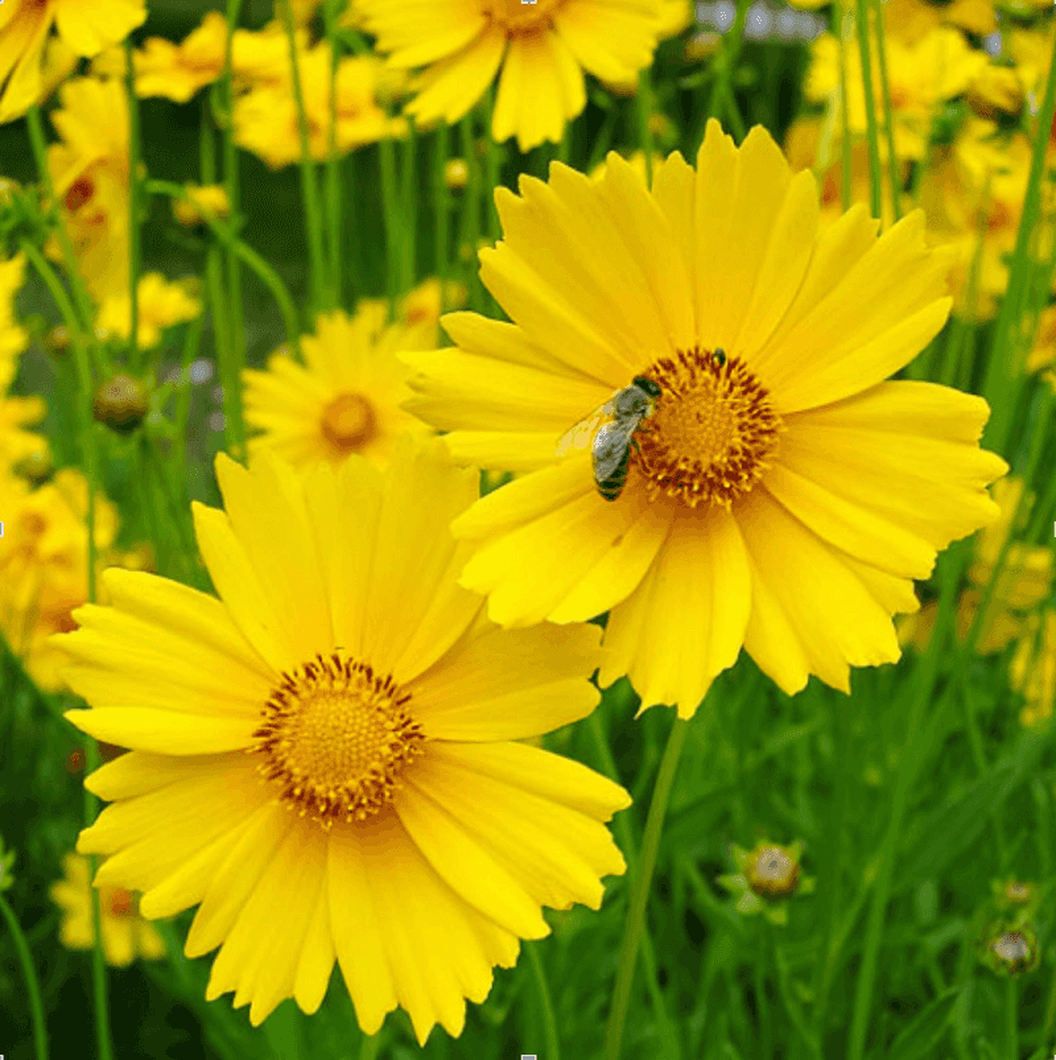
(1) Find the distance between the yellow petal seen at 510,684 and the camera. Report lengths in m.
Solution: about 0.239 m
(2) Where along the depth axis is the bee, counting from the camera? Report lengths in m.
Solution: about 0.231 m
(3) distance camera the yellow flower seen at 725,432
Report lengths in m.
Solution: about 0.243 m
